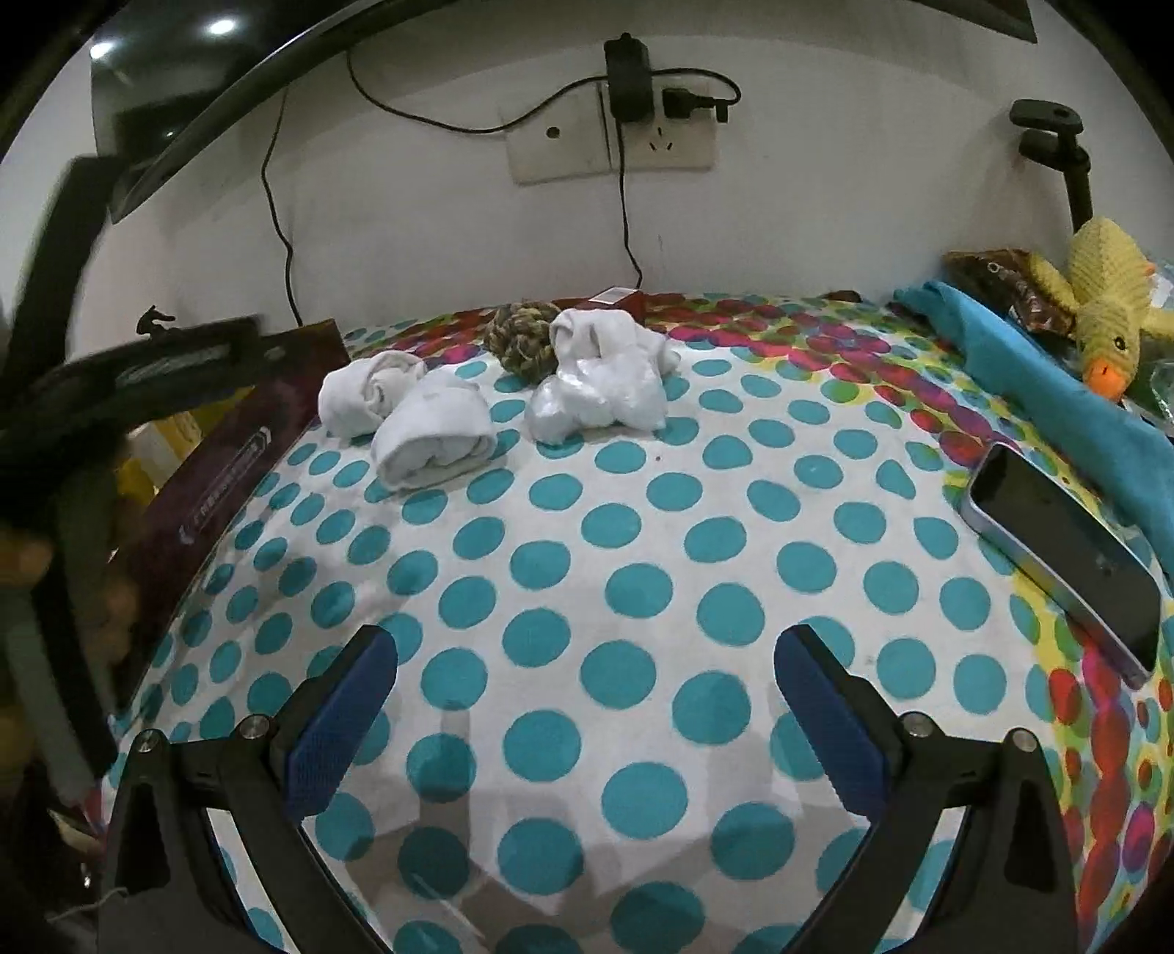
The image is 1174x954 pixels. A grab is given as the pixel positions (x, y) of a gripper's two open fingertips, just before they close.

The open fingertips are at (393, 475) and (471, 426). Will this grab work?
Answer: No

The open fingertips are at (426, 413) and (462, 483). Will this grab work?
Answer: Yes

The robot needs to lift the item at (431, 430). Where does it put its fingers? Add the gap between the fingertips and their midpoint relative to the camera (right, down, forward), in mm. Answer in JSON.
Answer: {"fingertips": [[373, 500], [496, 413]], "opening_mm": 81, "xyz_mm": [-75, -22, 219]}

